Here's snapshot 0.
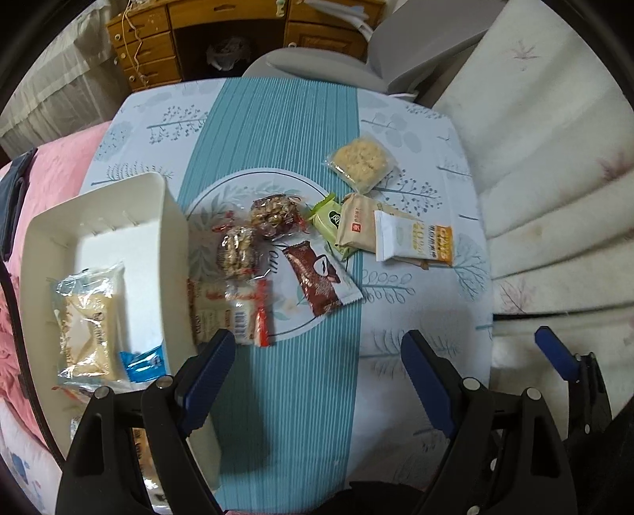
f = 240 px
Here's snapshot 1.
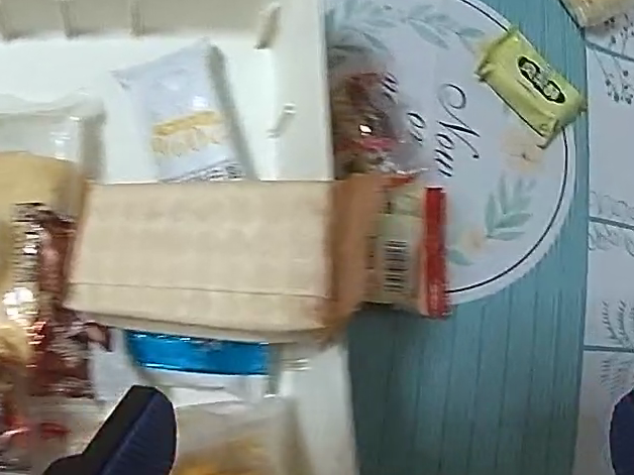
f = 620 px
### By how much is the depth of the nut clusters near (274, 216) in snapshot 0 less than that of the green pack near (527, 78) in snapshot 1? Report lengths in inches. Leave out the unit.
4.6

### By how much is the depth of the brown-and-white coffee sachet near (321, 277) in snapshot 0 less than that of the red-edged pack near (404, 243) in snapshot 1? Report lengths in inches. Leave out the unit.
2.7

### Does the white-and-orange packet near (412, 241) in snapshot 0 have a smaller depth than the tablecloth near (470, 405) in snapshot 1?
yep

